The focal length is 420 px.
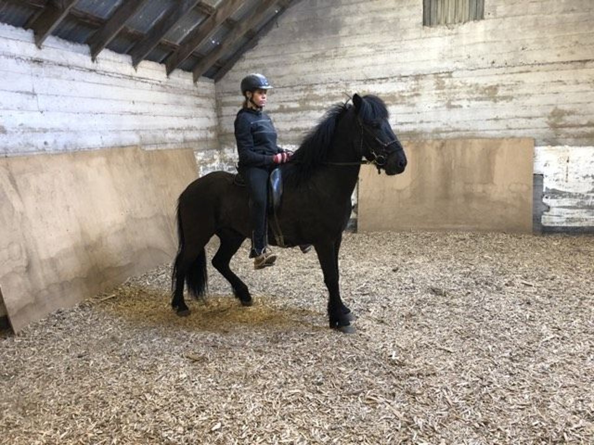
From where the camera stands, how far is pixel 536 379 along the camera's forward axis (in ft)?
7.95

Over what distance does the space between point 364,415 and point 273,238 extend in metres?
1.57

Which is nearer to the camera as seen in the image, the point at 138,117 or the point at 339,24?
the point at 138,117

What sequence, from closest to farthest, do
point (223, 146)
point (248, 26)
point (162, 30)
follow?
point (162, 30) < point (248, 26) < point (223, 146)

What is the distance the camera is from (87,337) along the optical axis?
10.6 feet

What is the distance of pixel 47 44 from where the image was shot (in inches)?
162

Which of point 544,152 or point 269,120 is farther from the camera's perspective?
point 544,152

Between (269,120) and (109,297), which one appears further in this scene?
(109,297)

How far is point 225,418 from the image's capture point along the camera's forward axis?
2162 mm

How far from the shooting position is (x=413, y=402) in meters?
2.25

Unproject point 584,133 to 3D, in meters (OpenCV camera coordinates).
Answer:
(3.93, -1.22, 5.71)

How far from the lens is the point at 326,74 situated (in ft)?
21.6

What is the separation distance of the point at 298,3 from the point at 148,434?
6.37m

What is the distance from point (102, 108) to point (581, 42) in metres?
6.13

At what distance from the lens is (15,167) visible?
3.58 meters

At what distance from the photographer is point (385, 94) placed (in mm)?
6402

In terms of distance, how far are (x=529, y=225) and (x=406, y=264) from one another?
7.78ft

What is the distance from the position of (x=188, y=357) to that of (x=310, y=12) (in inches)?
223

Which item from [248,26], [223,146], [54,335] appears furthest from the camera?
[223,146]

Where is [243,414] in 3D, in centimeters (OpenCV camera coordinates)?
(-28, 101, 220)

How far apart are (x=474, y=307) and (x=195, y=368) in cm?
231

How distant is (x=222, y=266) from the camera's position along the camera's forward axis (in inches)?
148

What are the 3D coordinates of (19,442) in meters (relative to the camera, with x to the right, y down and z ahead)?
(-1.37, 1.09, 2.06)
